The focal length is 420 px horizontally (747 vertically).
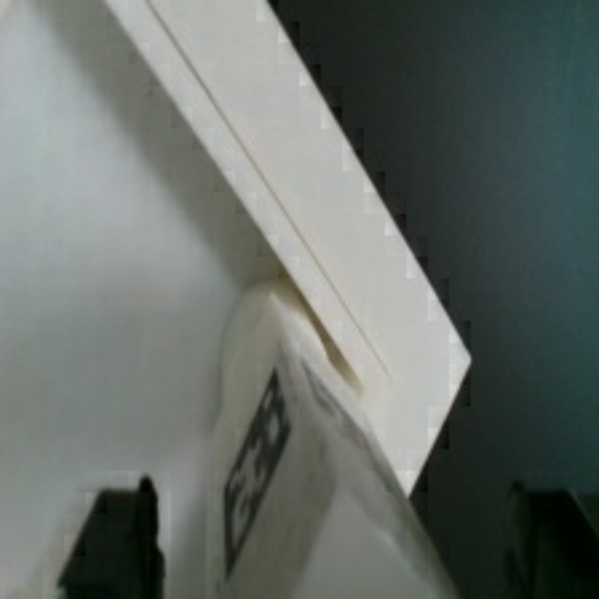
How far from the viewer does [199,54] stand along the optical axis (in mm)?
108

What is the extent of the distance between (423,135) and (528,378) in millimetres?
76

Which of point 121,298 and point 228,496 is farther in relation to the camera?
point 121,298

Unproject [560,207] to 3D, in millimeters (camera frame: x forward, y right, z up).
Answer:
(170, 103, 20)

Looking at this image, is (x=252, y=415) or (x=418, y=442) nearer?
(x=252, y=415)

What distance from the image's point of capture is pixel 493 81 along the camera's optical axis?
0.516 feet

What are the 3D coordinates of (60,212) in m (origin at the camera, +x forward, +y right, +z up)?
(0.129, -0.074, 0.014)

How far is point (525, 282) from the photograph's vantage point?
17.1cm

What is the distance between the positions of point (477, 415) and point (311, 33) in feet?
0.355

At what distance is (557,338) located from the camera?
0.582 ft

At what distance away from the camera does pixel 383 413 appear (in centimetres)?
13.2

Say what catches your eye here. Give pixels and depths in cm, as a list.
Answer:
- held leg (290, 461): 7.2 cm

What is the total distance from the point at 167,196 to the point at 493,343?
129mm

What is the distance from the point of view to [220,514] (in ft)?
0.256

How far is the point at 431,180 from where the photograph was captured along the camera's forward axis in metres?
0.157

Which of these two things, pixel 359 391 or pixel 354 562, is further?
pixel 359 391

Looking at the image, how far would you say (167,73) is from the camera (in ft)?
0.351
